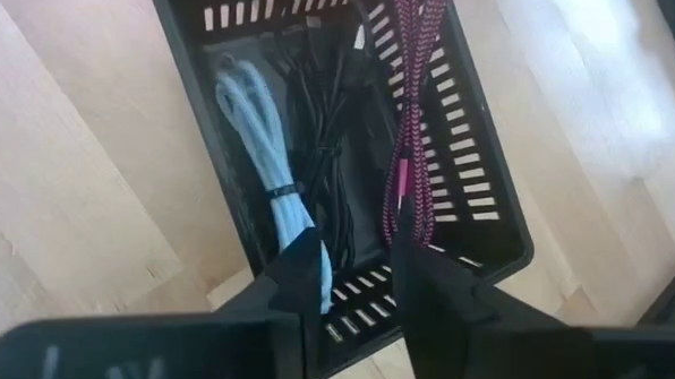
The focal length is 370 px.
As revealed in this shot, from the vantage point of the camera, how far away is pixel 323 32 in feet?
0.559

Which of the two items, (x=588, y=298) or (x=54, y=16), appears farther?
(x=588, y=298)

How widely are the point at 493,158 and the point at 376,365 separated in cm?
11.6

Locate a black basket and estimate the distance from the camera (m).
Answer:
(340,134), 0.178 m

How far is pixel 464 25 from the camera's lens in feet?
0.720

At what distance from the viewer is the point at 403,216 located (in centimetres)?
16.8

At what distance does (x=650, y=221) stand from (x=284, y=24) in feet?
0.927

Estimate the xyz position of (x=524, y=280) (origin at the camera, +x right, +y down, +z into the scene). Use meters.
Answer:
(0.112, 0.054, 0.222)

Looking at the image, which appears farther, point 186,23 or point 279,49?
point 279,49

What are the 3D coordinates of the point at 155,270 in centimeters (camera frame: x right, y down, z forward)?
(-7.7, 3.5, 15.3)

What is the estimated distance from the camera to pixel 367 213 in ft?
0.605

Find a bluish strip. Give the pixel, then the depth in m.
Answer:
(263, 134), 0.138 m

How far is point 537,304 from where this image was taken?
0.225m

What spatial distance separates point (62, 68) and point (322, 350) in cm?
15.2

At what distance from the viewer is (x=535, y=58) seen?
23.7 centimetres

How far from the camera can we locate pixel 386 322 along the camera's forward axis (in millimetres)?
135

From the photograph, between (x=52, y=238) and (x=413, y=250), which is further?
(x=52, y=238)

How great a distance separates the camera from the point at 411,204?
0.549 ft

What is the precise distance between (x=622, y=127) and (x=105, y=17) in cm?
31.9
